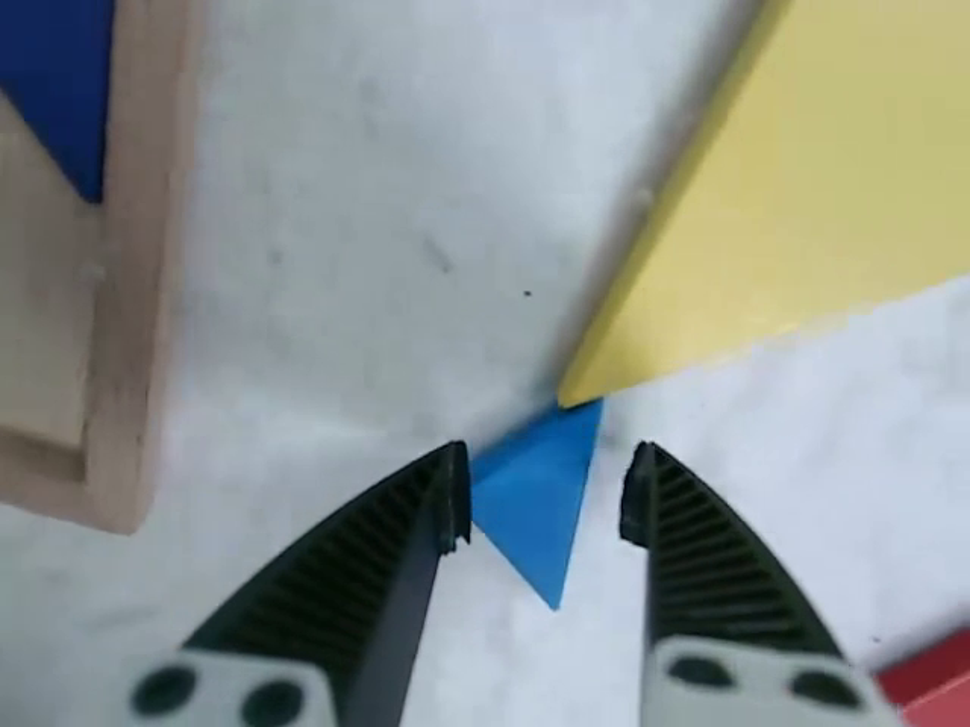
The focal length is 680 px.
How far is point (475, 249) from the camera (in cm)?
10.8
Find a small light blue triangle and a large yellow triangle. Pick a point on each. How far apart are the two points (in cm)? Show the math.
Small light blue triangle: pixel (534, 494), depth ≈ 11.9 cm
Large yellow triangle: pixel (788, 199), depth ≈ 9.6 cm
Gap in the image plane ≈ 5.7 cm
Depth gap = 11.9 − 9.6 = 2.3 cm
Distance = √(gap in the image plane² + depth gap²) = √(5.7² + 2.3²) = 6.1 cm
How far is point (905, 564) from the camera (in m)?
0.13
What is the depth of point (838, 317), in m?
0.10
